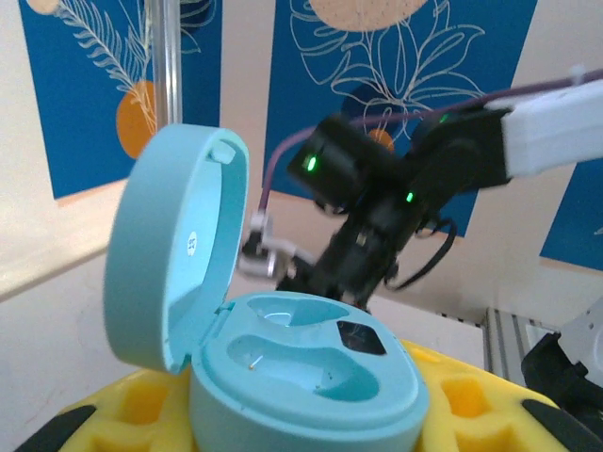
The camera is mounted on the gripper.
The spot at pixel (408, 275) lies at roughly 73.8 cm from the camera.
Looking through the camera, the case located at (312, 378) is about 6.2 cm away.
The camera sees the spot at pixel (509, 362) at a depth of 56.4 cm.
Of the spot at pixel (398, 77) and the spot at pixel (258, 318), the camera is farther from the spot at pixel (398, 77).
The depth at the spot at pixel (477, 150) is 26.2 cm.
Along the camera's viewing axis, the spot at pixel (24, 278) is 61.2 cm out.
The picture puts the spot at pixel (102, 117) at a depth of 67.7 cm.
